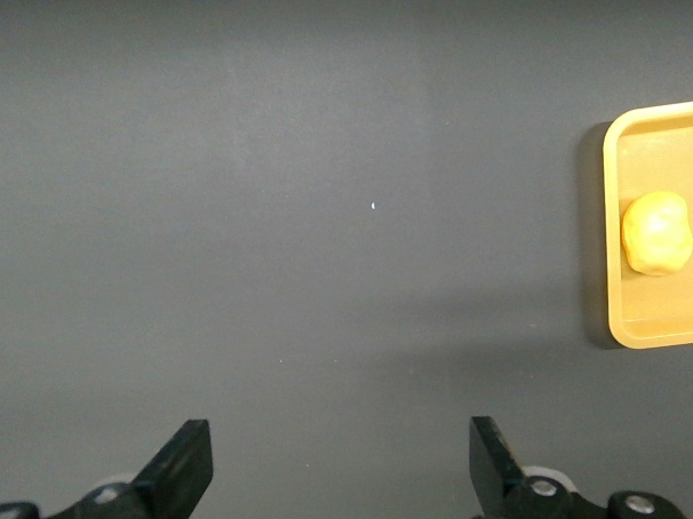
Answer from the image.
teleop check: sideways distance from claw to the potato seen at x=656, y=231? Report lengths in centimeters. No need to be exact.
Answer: right: 30 centimeters
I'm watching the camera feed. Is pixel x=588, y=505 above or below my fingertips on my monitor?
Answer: below
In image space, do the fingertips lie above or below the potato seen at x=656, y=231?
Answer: below
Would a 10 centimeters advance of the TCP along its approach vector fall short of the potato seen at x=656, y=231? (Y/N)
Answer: Y
